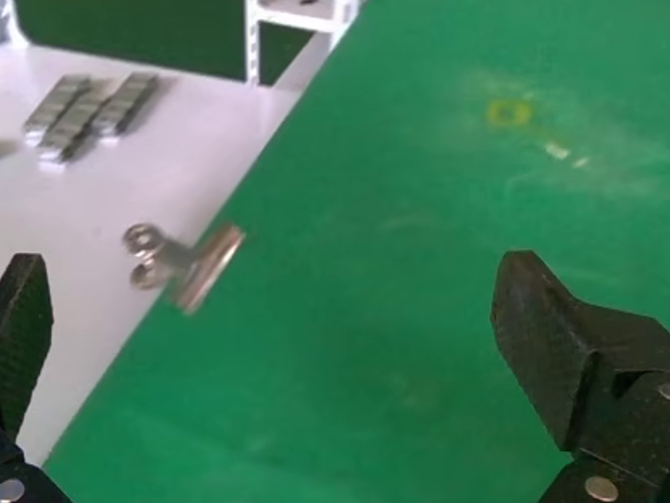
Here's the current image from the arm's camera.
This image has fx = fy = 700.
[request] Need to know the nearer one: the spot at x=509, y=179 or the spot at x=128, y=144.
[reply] the spot at x=509, y=179
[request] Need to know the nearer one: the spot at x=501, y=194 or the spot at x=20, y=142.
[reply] the spot at x=501, y=194
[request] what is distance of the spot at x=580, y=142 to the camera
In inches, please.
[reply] 21.5 inches
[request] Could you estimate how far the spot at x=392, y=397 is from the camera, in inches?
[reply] 14.6 inches
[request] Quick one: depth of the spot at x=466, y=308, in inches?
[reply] 16.5 inches
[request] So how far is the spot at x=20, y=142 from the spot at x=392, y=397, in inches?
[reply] 21.0 inches
